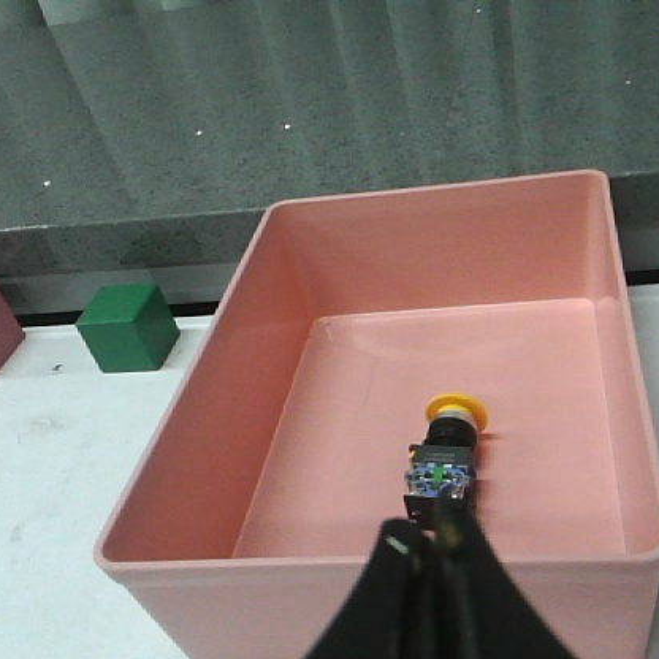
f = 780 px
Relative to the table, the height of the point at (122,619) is 0.0 cm.
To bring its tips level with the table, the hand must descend 25.1 cm.
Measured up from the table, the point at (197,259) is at 5.6 cm.
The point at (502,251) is 5.1 cm above the table.
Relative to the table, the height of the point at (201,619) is 5.9 cm.
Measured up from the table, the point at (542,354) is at 0.0 cm.
